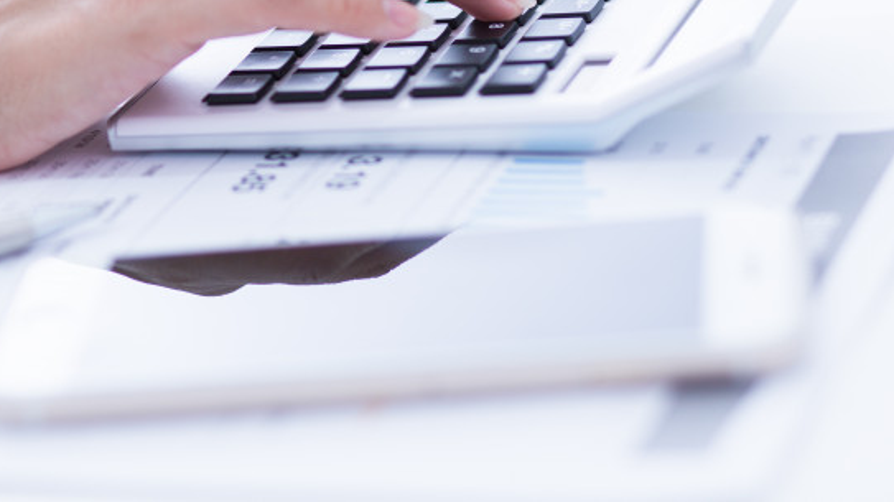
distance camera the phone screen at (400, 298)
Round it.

43 centimetres

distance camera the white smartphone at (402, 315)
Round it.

43 centimetres

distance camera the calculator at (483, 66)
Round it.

49 centimetres

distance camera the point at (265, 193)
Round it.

48 centimetres

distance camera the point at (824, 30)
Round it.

52 centimetres

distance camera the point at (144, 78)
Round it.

50 centimetres

